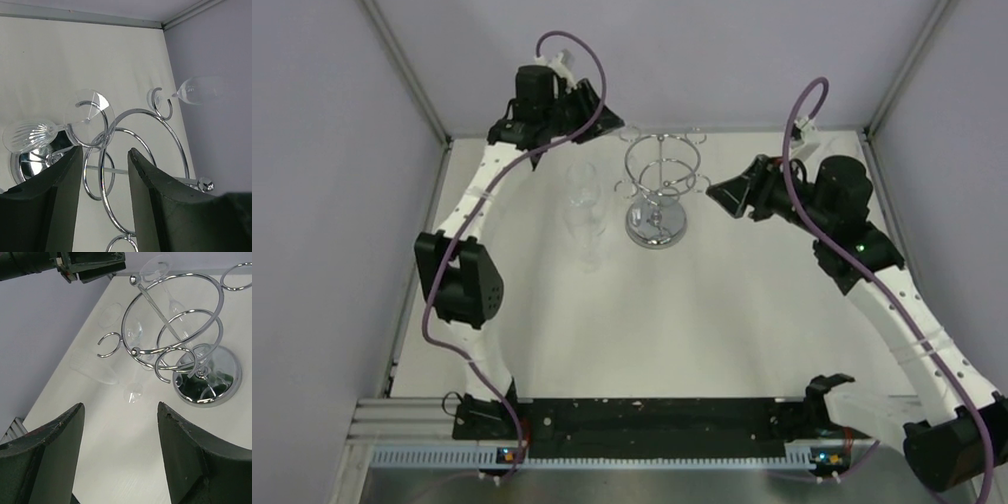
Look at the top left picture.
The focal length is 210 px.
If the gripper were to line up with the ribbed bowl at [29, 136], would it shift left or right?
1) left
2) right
1
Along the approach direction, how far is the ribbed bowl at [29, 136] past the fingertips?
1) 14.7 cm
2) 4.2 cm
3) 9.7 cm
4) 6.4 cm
1
